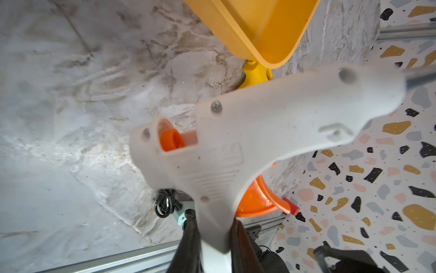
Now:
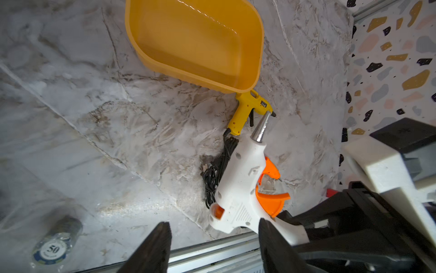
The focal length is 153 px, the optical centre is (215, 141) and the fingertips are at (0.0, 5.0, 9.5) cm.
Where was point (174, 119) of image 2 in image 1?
[134, 60]
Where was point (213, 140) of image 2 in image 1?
[191, 120]
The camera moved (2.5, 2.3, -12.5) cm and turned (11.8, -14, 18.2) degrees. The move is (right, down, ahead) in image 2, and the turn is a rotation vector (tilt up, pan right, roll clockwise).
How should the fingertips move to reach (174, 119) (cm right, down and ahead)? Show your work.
Same point in image 1: (134, 60)
Lens distortion: small
With the camera's turn undone = (134, 60) rotated by (-11.8, 14, -18.2) degrees = (167, 121)
Parallax in x = 167 - 174 = -7 px, too small to triangulate
Depth by eye: about 31.2 cm
Right of the camera: about -8.2 cm
Down from the camera: about -4.3 cm
Offset = (right, down, depth) - fingertips = (-8.2, -4.3, 31.2) - (0.0, 5.0, 9.5) = (-8.2, -9.3, 21.7) cm
Would closing now pinch that exact spot? no
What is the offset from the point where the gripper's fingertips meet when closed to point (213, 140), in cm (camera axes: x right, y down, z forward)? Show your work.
Same point in image 1: (191, 120)
Lens distortion: small
With the camera's turn undone = (191, 120) rotated by (-11.8, 14, -18.2) degrees = (228, 154)
Parallax in x = 228 - 213 = 15 px
Pixels from centre = 228 - 215 = 13 px
Depth = (focal length * move right - pixels from centre * move ahead) / parallax = (153 * 2.5 - 13 * (-12.5)) / 15 = (382.5 - (-162.5)) / 15 = 545 / 15 = 36.3 cm
Right of the camera = (x - centre x) * depth / focal length = (213 - 215) * 36.3 / 153 = -0.5 cm
Down from the camera = (y - centre y) * depth / focal length = (140 - 141) * 36.3 / 153 = -0.2 cm
Offset = (right, down, depth) - fingertips = (-0.5, -0.2, 36.3) - (0.0, 5.0, 9.5) = (-0.5, -5.2, 26.8) cm
Would closing now pinch that exact spot? no
